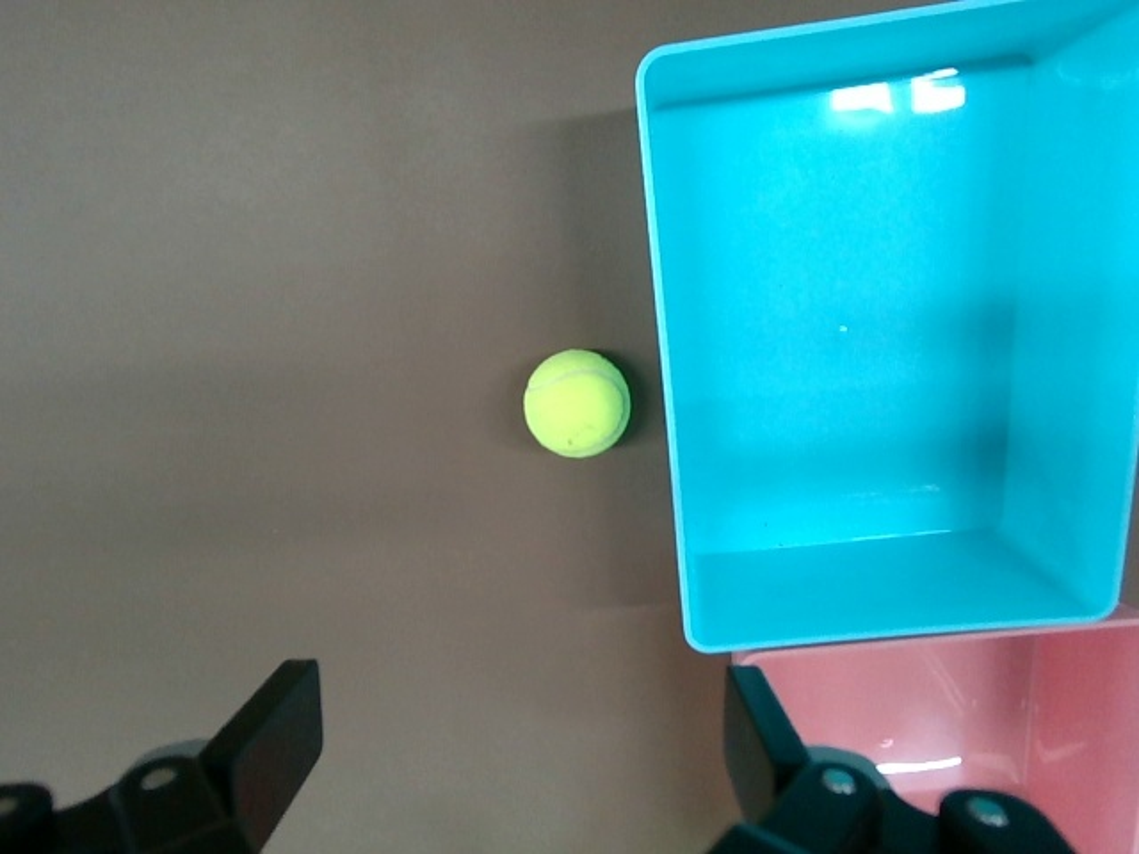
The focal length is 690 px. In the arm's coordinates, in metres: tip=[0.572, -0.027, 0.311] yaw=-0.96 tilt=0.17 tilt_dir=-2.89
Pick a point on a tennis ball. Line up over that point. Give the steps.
Tennis ball: pixel (575, 401)
Where the gripper would land: (578, 408)
Error right in the picture ≈ -0.002 m
Error up in the picture ≈ 0.004 m
Picture right, in the arm's axes = (cos(yaw), sin(yaw)) = (cos(-0.96), sin(-0.96)) = (0.574, -0.819)
Picture up, in the arm's axes = (-sin(yaw), cos(yaw)) = (0.819, 0.574)
Move = error right × picture right + error up × picture up = -0.002 × (0.574, -0.819) + 0.004 × (0.819, 0.574) = (0.002, 0.004) m
Goal = tip + move = (0.572, -0.027) + (0.002, 0.004) = (0.574, -0.023) m
Length of the move = √(0.002² + 0.004²) = 0.004 m
Lined up already (within 0.02 m)? 0.004 < 0.02, so yes
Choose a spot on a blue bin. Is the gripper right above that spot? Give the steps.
Blue bin: pixel (896, 196)
Where the gripper would land: (578, 408)
Error right in the picture ≈ 0.192 m
Error up in the picture ≈ 0.123 m
Picture right, in the arm's axes = (cos(yaw), sin(yaw)) = (cos(-0.96), sin(-0.96)) = (0.574, -0.819)
Picture up, in the arm's axes = (-sin(yaw), cos(yaw)) = (0.819, 0.574)
Move = error right × picture right + error up × picture up = 0.192 × (0.574, -0.819) + 0.123 × (0.819, 0.574) = (0.211, -0.087) m
Goal = tip + move = (0.572, -0.027) + (0.211, -0.087) = (0.783, -0.114) m
Length of the move = √(0.211² + (-0.087)²) = 0.228 m
Lined up (within 0.02 m)? 0.228 ≥ 0.02, so no
